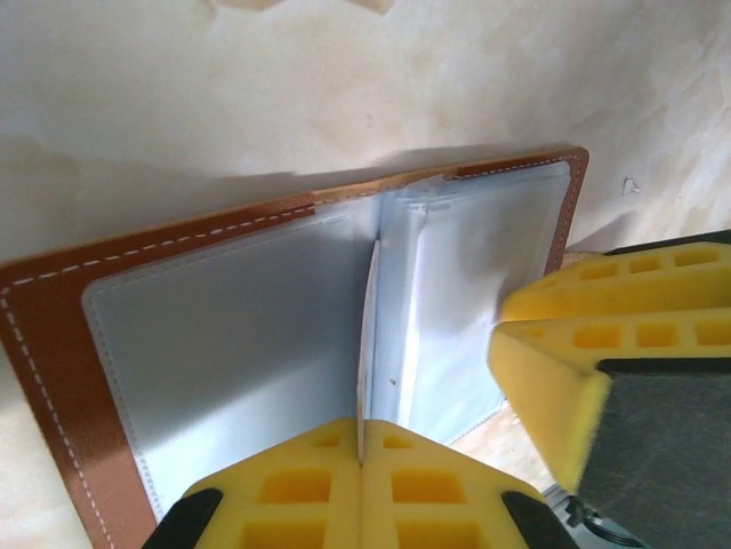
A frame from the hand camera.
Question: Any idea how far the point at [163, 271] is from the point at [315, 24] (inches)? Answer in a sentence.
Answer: The Euclidean distance from the point at [163, 271] to the point at [315, 24] measures 2.1 inches.

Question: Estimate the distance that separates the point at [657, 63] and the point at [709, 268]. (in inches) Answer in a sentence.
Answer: Between the point at [657, 63] and the point at [709, 268], the distance is 3.1 inches.

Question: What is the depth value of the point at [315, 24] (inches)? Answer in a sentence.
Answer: Seen from the camera, the point at [315, 24] lies at a depth of 3.3 inches.

